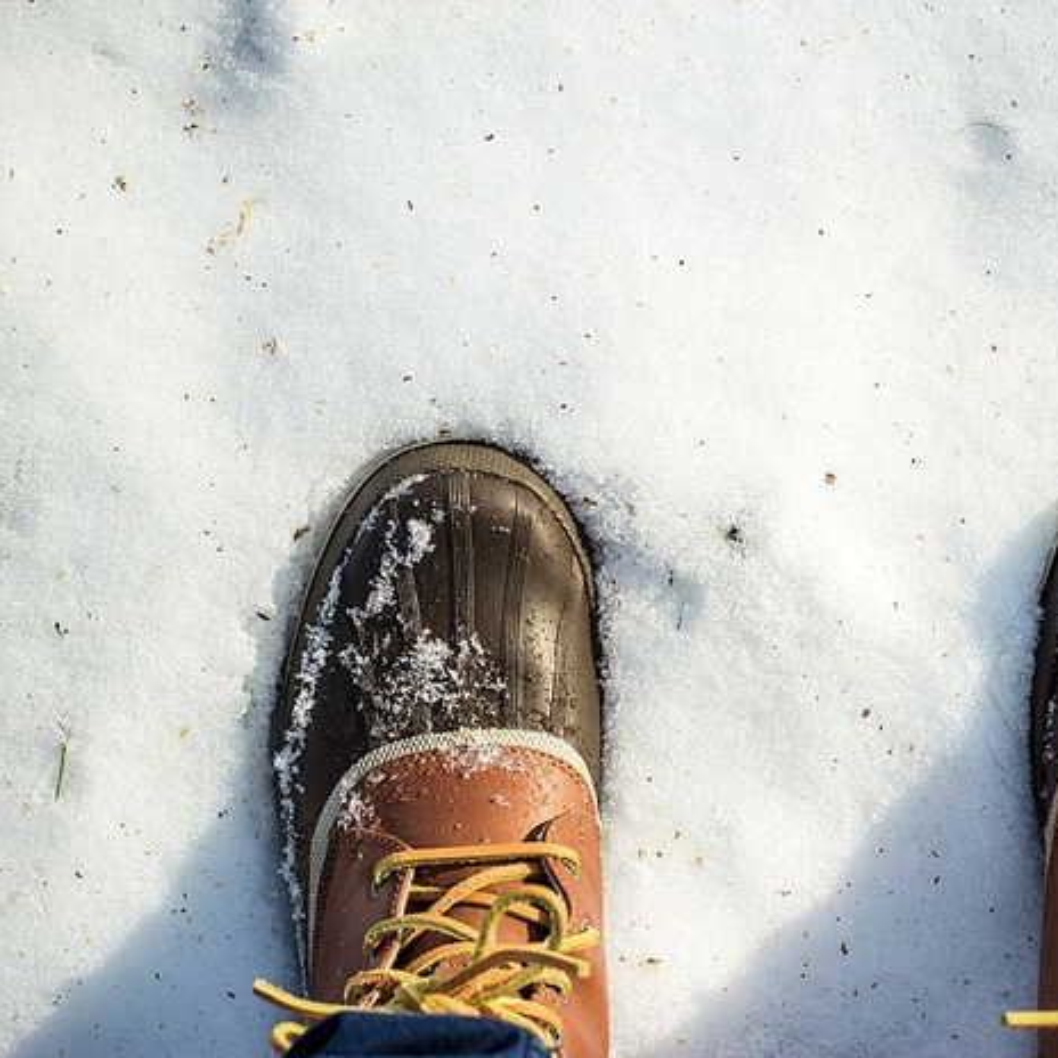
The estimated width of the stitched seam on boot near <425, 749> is 86 millimetres.
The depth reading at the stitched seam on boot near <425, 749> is 677 millimetres.
